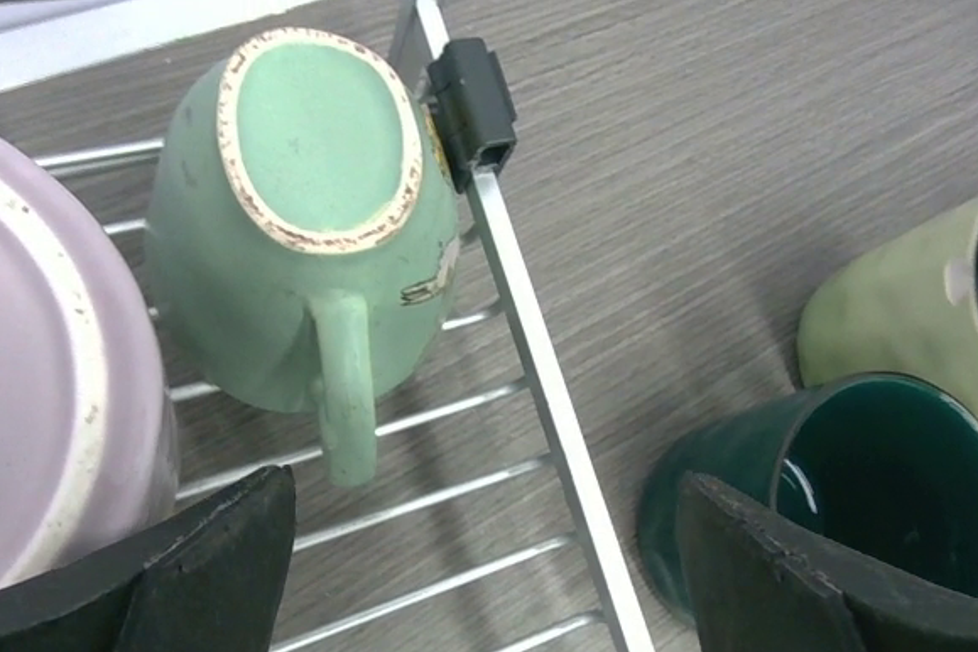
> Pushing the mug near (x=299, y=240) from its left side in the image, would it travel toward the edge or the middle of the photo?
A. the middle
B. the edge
A
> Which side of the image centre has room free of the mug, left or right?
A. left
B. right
B
